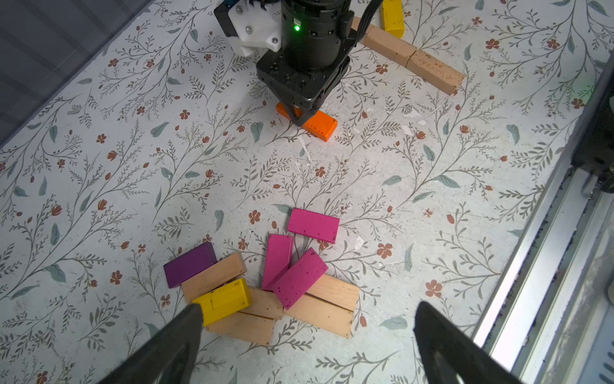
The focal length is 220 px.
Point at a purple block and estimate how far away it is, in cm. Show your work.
Position in the image: (199, 259)
Edges: (166, 278), (214, 252)
Size in pixels = sqrt((214 - 166)**2 + (278 - 252)**2) = 55 px
Real size ~ 6.3 cm
Distance from the camera = focal length * real size / size in pixels = 220 * 6.3 / 55 = 25.2 cm
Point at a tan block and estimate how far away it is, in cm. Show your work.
Position in the image: (229, 268)
Edges: (184, 293), (243, 261)
Size in pixels = sqrt((243 - 184)**2 + (293 - 261)**2) = 67 px
Real size ~ 7.8 cm
Distance from the camera = focal length * real size / size in pixels = 220 * 7.8 / 67 = 25.6 cm
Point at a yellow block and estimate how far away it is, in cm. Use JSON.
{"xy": [229, 299], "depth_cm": 23.3}
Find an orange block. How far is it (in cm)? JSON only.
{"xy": [320, 125], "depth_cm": 29.4}
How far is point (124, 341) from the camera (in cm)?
26.0
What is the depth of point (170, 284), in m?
0.26
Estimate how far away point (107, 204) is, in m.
0.31
